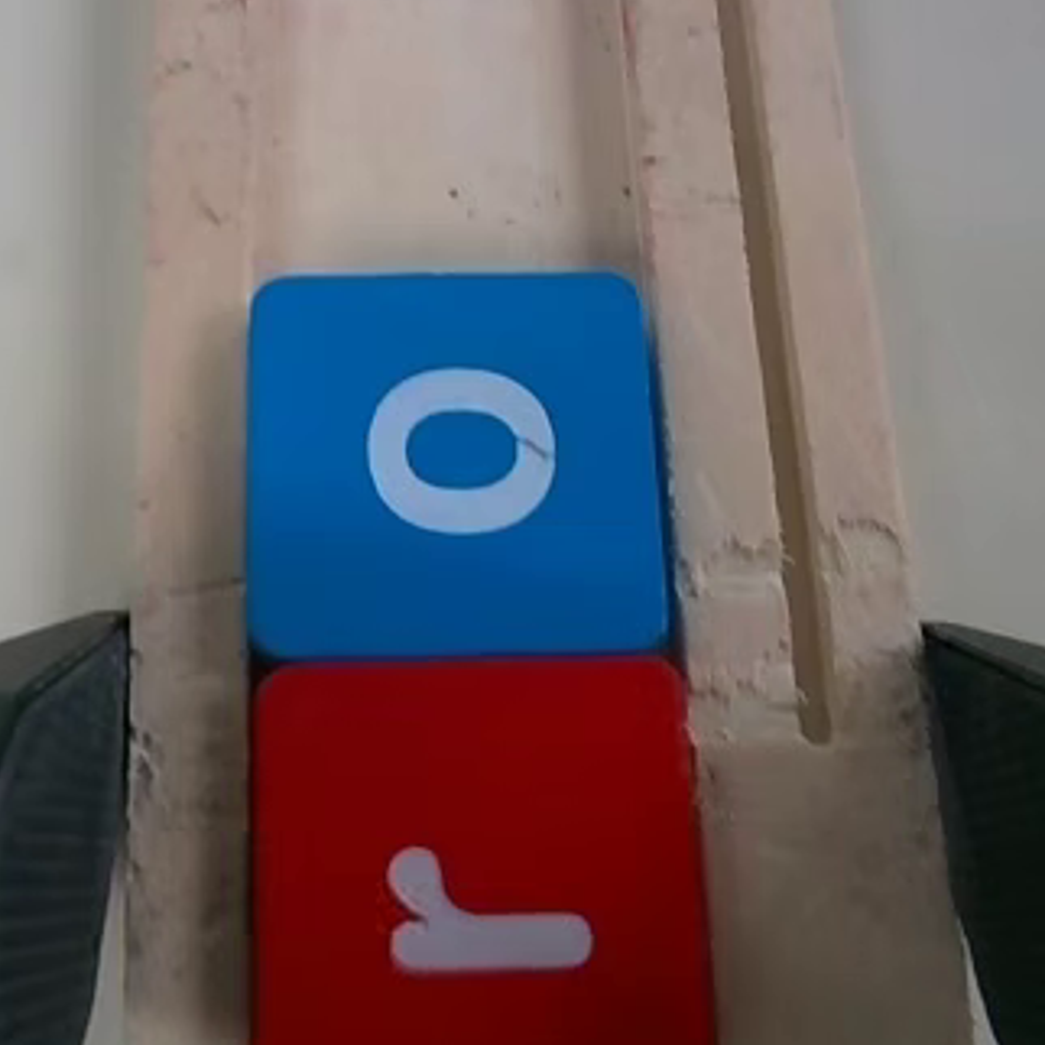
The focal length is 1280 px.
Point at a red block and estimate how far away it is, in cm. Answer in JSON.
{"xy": [481, 920], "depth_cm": 8.8}
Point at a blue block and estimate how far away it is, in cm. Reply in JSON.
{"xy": [452, 426], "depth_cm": 9.7}
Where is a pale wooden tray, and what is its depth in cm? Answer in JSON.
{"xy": [475, 27], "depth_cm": 11.7}
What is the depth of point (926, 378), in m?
0.121
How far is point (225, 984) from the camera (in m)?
0.090
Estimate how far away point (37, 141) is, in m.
0.125
